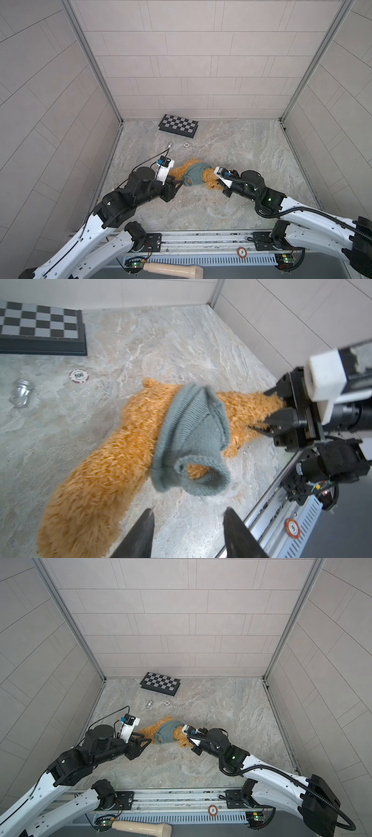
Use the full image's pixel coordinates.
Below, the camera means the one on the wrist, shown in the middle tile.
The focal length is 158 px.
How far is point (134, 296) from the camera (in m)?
0.583
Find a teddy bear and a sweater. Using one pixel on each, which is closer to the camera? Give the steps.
Teddy bear: at (107, 471), depth ≈ 13.4 cm
Sweater: at (191, 426), depth ≈ 15.7 cm
Comparison: 13.4 < 15.7
Closer to the camera: teddy bear
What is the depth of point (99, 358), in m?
0.435
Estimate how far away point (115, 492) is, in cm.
13.3
